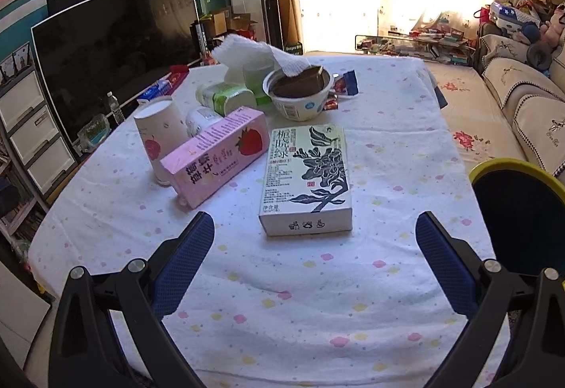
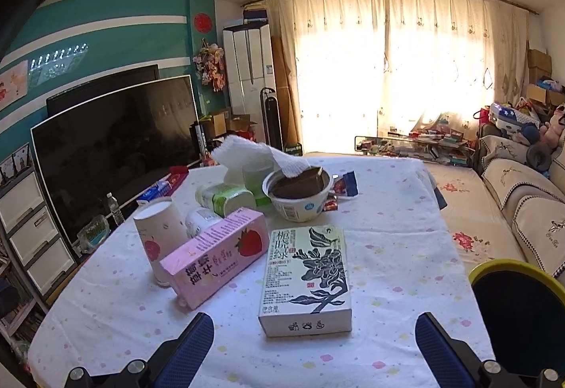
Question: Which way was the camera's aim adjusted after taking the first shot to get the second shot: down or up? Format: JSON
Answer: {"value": "up"}

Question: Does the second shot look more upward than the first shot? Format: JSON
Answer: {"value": "yes"}

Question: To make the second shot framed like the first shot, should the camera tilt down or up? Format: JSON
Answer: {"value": "down"}

